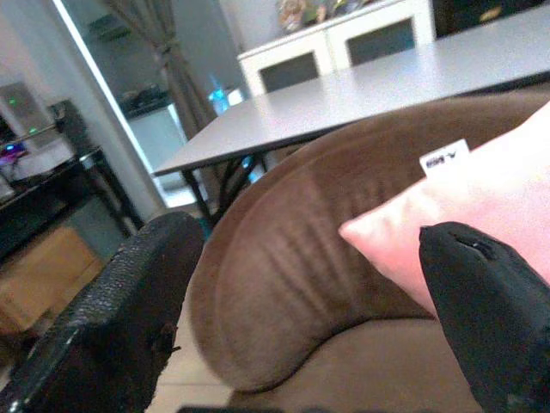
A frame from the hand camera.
Question: Is the spot at pixel (x=277, y=379) at less than 11 inches from the camera? (Y/N)
Answer: N

Question: Is the spot at pixel (x=373, y=349) at less than 10 inches from the camera? (Y/N)
Answer: N

Question: Is the spot at pixel (x=337, y=209) at less than 50 inches from the camera? (Y/N)
Answer: Y

Question: Is the spot at pixel (x=306, y=334) at less than 20 inches from the camera? (Y/N)
Answer: N

Question: Is the spot at pixel (x=230, y=320) at less than 9 inches from the camera? (Y/N)
Answer: N

